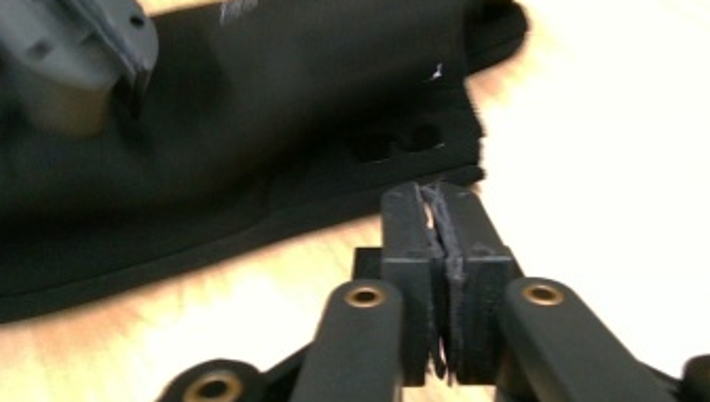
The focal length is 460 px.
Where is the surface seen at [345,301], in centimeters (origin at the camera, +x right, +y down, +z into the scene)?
(-0.1, 1.4, 6.5)

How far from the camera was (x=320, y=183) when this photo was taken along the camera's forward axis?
0.489 ft

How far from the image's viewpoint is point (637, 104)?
153mm

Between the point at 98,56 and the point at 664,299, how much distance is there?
0.497 feet

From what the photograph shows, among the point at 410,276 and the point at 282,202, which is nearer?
the point at 410,276

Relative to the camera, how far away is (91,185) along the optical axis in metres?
0.135

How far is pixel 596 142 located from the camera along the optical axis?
14.8 centimetres

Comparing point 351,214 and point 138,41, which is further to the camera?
point 351,214

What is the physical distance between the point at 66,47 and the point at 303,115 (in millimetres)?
65

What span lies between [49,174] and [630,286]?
0.165 metres

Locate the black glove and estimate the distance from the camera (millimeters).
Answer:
(235,94), 141 millimeters

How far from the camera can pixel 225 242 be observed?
5.76 inches

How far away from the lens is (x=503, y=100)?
0.533ft

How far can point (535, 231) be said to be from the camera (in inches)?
5.36

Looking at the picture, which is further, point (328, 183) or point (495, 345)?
point (328, 183)

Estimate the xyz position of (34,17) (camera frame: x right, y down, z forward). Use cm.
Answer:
(-6.1, -3.5, 9.1)

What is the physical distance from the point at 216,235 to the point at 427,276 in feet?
0.306

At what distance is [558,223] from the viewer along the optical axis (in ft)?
0.448
